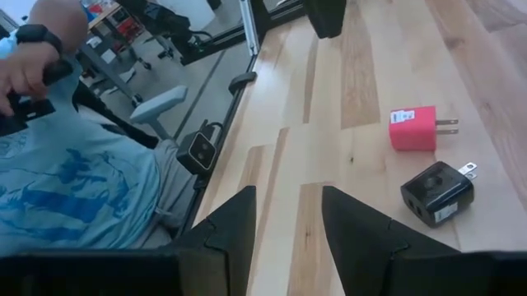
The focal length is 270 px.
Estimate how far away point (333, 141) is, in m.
0.321
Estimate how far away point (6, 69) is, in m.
0.369
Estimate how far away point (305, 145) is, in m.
0.338
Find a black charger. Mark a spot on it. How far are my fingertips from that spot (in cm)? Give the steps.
Where the fingertips would meet: at (290, 195), depth ≈ 10.9 cm
Black charger: at (438, 192), depth ≈ 19.6 cm
Forward = object depth - fingertip depth = 19.6 - 10.9 = 8.7 cm
Right of the fingertips ≈ 11.8 cm
Down from the fingertips ≈ 1.3 cm
Distance = sqrt(forward^2 + right^2 + down^2) = sqrt(8.7^2 + 11.8^2 + 1.3^2) = 14.7 cm
